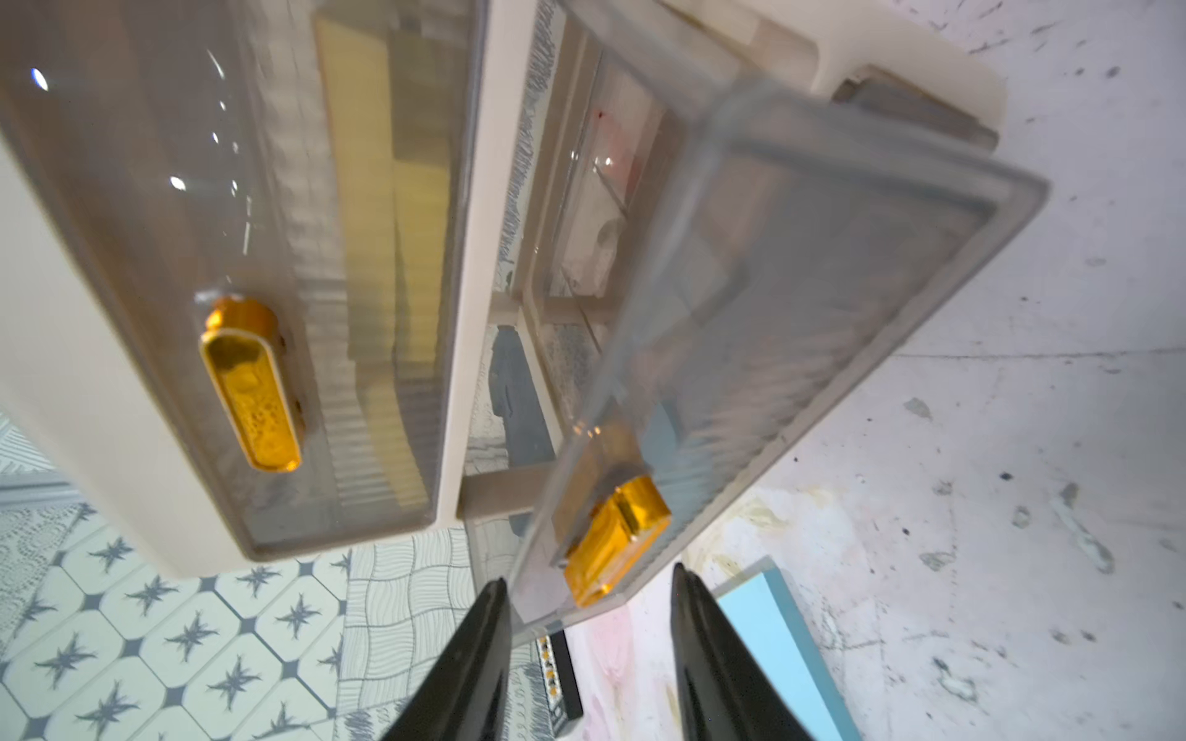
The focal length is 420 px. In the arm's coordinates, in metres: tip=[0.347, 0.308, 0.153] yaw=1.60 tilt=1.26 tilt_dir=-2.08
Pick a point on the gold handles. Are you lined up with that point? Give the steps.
Gold handles: pixel (253, 385)
Going straight down, the gripper lands at: (958, 531)
Error right in the picture ~ -0.040 m
Error up in the picture ~ 0.044 m
Picture right, in the arm's axes = (cos(yaw), sin(yaw)) = (cos(1.60), sin(1.60)) = (-0.029, 1.000)
Picture up, in the arm's axes = (-sin(yaw), cos(yaw)) = (-1.000, -0.029)
Move = error right * picture right + error up * picture up = -0.040 * (-0.029, 1.000) + 0.044 * (-1.000, -0.029) = (-0.043, -0.041) m
New position = tip + move = (0.347, 0.308) + (-0.043, -0.041) = (0.304, 0.267) m
Distance to move = sqrt((-0.043)**2 + (-0.041)**2) = 0.059 m
Lined up (within 0.02 m)? 0.059 >= 0.02, so no
